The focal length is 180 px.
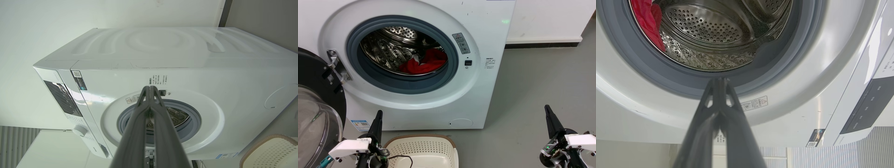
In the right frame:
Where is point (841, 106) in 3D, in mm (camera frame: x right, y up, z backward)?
(189, -45, -389)

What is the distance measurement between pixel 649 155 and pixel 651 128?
0.908 metres

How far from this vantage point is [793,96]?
37.9 cm

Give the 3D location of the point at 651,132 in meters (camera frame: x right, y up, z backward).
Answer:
(-0.215, -0.113, -0.406)

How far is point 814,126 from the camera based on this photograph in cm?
41.9

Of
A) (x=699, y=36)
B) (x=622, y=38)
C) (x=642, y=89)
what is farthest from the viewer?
(x=699, y=36)

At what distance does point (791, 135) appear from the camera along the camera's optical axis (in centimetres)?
43.2

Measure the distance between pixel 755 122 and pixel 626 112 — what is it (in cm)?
27.5

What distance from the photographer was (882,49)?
31.5 cm

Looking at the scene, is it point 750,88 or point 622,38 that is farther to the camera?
point 750,88

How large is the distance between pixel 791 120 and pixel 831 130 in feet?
0.333

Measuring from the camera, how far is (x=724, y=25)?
0.676 m

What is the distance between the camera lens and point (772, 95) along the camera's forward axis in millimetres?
380

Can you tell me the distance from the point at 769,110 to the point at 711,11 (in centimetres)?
43.2

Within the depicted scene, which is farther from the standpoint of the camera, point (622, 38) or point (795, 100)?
point (795, 100)

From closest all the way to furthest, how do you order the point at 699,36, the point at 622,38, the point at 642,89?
1. the point at 622,38
2. the point at 642,89
3. the point at 699,36

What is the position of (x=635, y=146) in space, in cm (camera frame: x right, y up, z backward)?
(-60.3, -35.0, -96.9)

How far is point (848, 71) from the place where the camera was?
1.095 feet

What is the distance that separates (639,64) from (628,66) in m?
0.025

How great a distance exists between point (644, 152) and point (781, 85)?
105.2 cm

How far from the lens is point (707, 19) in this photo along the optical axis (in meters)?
0.657

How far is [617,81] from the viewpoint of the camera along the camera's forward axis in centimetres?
33.8

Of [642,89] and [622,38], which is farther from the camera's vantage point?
[642,89]
